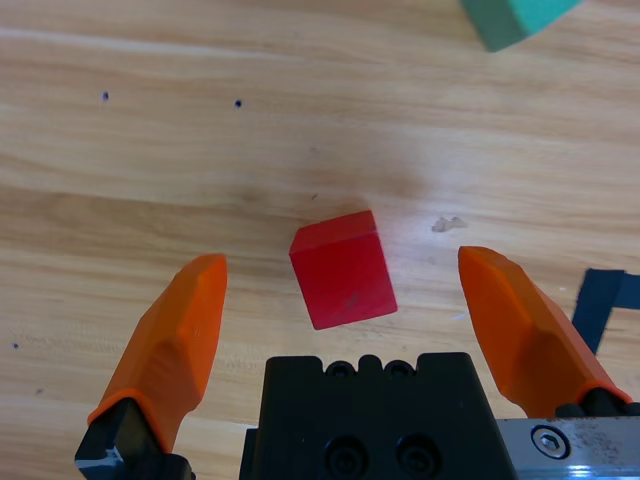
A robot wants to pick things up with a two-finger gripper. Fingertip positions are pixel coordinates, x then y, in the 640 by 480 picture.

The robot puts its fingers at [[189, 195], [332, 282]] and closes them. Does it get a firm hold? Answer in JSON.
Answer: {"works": false, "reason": "finger_hits_object"}

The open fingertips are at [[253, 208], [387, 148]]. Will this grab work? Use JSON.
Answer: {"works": false, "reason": "misses"}

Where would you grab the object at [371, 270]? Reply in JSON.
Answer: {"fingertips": [[286, 274], [403, 244]]}

